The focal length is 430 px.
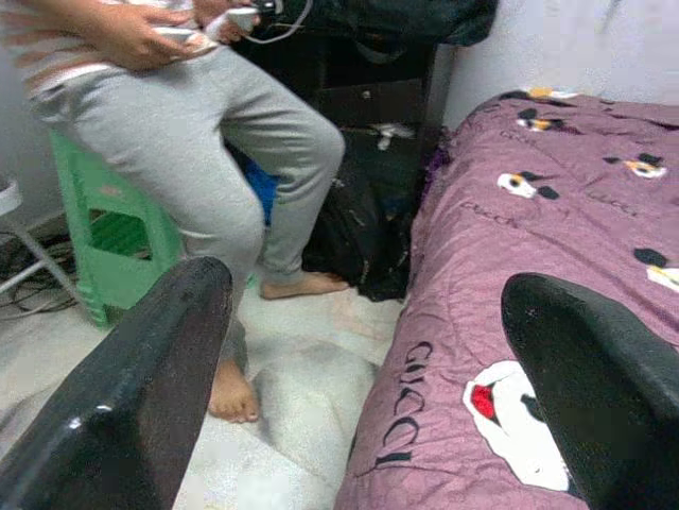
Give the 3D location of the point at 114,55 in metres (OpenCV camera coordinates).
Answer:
(-0.365, -0.316, 0.687)

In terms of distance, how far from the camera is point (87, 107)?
0.692m

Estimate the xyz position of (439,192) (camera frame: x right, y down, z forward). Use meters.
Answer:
(0.248, -0.157, 1.106)

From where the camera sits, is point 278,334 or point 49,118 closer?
point 49,118

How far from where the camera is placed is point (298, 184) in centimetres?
99.1

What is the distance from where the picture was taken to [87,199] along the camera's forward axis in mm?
910

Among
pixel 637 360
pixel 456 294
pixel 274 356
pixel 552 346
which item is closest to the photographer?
pixel 637 360

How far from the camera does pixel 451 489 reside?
0.379 meters

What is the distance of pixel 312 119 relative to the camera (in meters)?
0.944

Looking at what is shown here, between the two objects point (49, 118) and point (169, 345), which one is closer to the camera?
point (169, 345)

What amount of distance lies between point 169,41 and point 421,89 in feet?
2.128

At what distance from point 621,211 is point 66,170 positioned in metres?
1.113

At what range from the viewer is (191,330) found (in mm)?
76

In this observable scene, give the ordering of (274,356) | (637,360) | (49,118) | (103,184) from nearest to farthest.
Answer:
1. (637,360)
2. (49,118)
3. (103,184)
4. (274,356)

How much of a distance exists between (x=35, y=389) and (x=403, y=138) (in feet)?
3.512

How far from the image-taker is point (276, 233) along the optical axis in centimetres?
106.3

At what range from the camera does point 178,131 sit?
2.278ft

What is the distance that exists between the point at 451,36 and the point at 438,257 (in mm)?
585

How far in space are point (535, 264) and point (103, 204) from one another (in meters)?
0.845

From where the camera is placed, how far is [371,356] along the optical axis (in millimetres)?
1076

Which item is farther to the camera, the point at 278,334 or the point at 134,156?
the point at 278,334

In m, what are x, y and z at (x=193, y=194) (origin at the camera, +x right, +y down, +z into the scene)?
(-0.232, -0.092, 0.674)

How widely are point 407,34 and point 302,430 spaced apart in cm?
93.0
